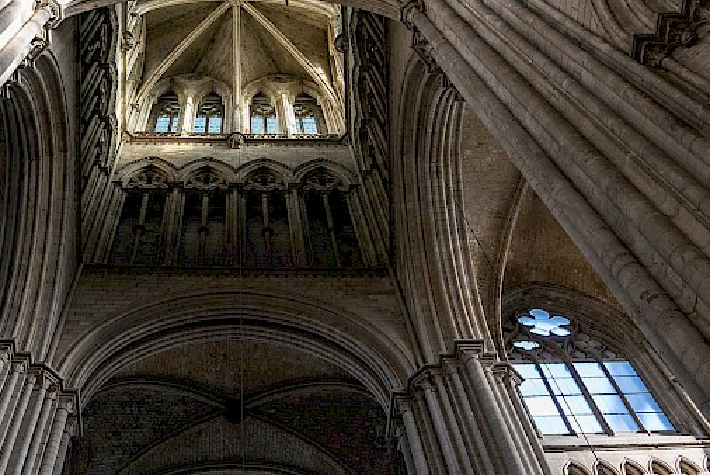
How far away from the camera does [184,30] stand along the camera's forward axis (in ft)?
76.4

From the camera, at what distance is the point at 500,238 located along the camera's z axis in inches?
682

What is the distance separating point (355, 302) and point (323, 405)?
2.61 m

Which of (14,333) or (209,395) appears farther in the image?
(209,395)

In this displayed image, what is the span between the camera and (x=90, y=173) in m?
17.5

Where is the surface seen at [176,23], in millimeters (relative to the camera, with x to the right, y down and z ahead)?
(-4996, -5967, 23311)

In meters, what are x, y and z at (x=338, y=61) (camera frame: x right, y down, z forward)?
(-0.45, -4.53, 22.00)

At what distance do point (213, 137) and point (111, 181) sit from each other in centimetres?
285

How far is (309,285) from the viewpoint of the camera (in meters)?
16.8

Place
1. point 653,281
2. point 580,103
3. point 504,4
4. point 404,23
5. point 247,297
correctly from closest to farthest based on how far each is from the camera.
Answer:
point 653,281 < point 580,103 < point 504,4 < point 404,23 < point 247,297

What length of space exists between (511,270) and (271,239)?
16.0ft

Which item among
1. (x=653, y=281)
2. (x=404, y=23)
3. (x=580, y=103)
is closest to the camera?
(x=653, y=281)

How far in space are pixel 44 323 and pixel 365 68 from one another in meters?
9.07

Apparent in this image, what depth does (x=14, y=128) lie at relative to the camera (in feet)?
50.0

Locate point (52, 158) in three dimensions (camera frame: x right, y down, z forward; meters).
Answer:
(-5.82, -1.51, 16.03)

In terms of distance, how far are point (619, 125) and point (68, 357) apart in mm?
10479

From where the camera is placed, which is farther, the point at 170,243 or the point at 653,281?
the point at 170,243

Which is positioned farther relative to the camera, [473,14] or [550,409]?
[550,409]

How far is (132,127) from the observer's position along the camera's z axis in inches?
822

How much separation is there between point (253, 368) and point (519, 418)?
6.07 meters

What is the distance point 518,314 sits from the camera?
17.8 metres

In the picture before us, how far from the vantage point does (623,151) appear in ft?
22.6

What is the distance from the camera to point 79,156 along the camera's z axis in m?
17.1
